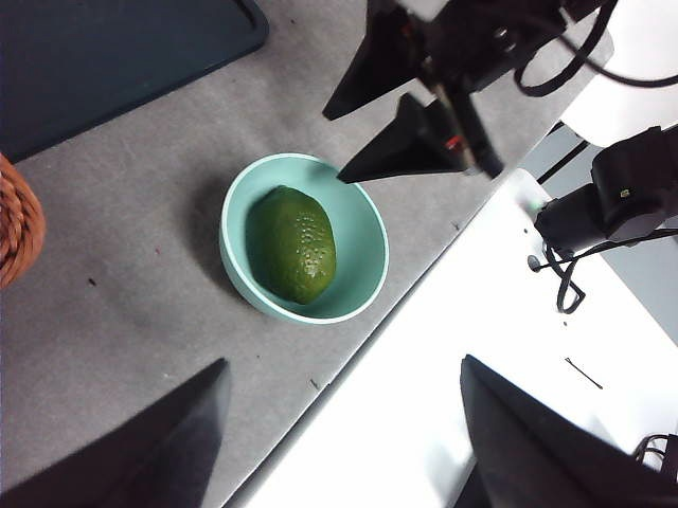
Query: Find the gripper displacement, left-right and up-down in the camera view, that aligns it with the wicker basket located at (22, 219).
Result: Left 15.4 cm, then up 0.7 cm.
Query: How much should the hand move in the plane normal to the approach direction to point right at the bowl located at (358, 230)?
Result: Right 0.8 cm, then down 3.8 cm.
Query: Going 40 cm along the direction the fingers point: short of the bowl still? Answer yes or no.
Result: No.
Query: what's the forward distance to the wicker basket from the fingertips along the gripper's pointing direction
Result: 11.4 cm.
